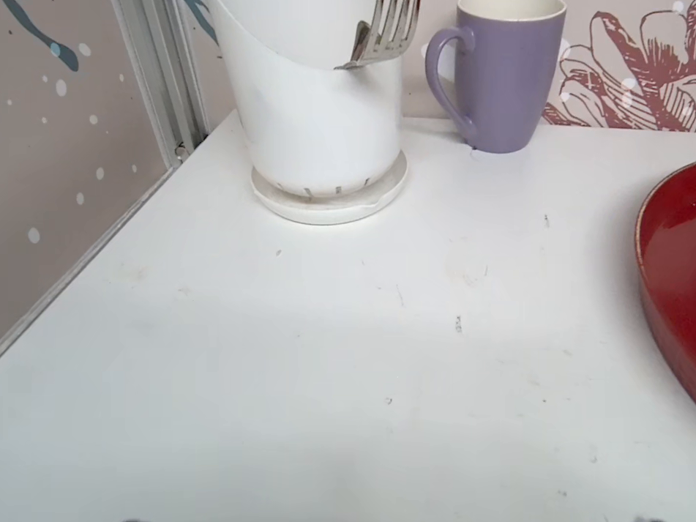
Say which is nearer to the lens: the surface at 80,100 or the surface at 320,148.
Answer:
Looking at the surface at 80,100 and the surface at 320,148, what sits nearer the lens is the surface at 320,148.
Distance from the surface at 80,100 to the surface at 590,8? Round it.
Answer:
Measured point to point, the surface at 590,8 and the surface at 80,100 are 42 cm apart.
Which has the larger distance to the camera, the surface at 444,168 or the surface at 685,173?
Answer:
Measured from the camera, the farther of the surface at 444,168 and the surface at 685,173 is the surface at 444,168.
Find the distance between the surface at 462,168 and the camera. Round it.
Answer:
Measured from the camera, the surface at 462,168 is 39 cm away.
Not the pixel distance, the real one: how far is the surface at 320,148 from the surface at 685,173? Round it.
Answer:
The surface at 320,148 and the surface at 685,173 are 25 cm apart.
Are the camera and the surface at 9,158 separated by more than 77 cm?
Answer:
No
